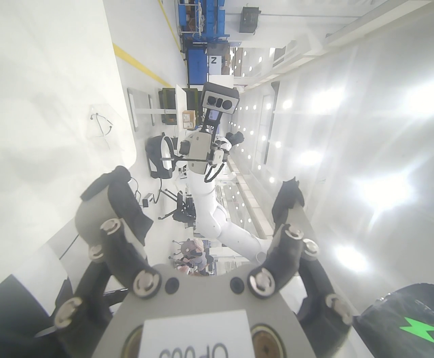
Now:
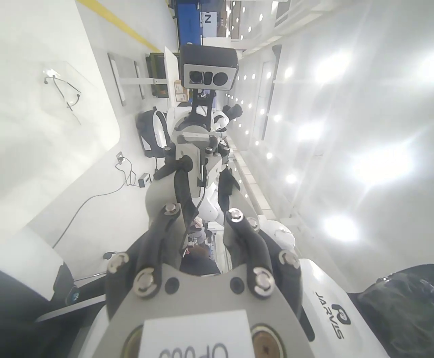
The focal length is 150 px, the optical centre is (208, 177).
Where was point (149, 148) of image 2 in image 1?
[155, 170]
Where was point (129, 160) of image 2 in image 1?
[136, 180]
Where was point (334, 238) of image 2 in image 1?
[345, 270]
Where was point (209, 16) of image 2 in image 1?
[214, 58]
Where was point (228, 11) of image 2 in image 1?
[232, 54]
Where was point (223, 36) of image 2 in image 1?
[227, 73]
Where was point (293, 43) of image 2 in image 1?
[290, 80]
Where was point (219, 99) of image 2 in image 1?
[222, 126]
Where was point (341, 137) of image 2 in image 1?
[341, 163]
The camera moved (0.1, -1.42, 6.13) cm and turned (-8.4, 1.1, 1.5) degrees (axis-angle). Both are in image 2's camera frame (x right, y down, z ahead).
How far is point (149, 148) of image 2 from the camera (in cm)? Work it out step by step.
Match in image 1: (155, 170)
Lens distortion: small
Corrected for the turn = (155, 170) rotated by (8.4, -1.1, -1.5) degrees = (150, 149)
Shift in x = 150 − 149 = 1 px, too small to triangulate
Estimated depth ≈ 242.8 cm
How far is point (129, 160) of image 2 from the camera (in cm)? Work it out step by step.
Match in image 1: (136, 180)
Lens distortion: small
Corrected for the turn = (136, 180) rotated by (8.4, -1.1, -1.5) degrees = (132, 160)
Shift in x = 132 − 129 = 3 px, too small to triangulate
Estimated depth ≈ 197.2 cm
